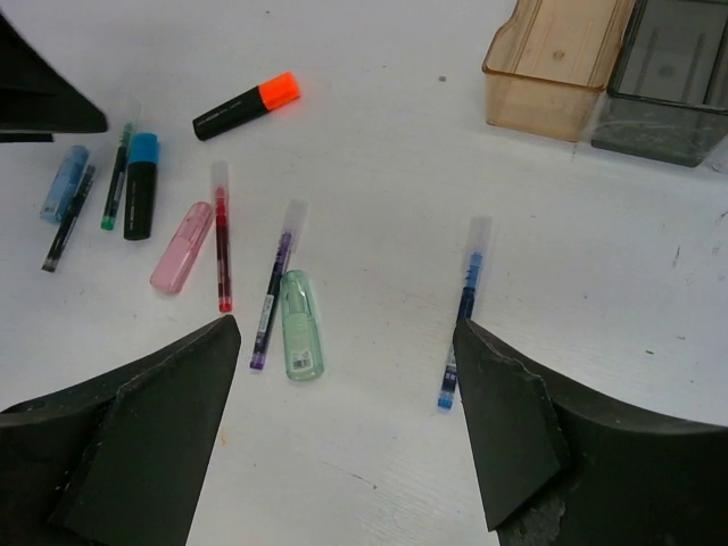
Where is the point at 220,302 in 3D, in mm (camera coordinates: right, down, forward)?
(-118, 18, 363)

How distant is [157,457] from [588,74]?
39.5cm

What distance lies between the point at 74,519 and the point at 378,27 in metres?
0.443

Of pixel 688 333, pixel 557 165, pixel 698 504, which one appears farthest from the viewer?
pixel 557 165

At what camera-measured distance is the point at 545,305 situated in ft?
1.015

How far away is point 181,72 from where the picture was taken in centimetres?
45.7

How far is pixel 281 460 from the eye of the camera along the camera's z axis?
32.1 cm

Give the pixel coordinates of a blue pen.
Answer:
(464, 313)

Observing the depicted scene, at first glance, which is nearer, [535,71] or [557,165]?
[557,165]

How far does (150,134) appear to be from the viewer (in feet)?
1.398

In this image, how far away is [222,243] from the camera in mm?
378

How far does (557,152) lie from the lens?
0.338 meters

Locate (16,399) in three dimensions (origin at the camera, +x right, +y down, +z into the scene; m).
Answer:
(-0.307, 0.106, 0.389)

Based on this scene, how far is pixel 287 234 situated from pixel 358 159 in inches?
3.47

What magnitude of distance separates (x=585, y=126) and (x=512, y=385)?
0.938ft

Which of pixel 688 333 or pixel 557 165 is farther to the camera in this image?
pixel 557 165

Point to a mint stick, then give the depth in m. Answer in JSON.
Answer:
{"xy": [300, 324], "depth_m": 0.334}

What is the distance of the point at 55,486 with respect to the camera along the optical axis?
62 mm

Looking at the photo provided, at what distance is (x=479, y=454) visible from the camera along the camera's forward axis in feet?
0.392

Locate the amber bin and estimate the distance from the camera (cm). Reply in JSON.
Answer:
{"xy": [552, 68], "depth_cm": 35.9}
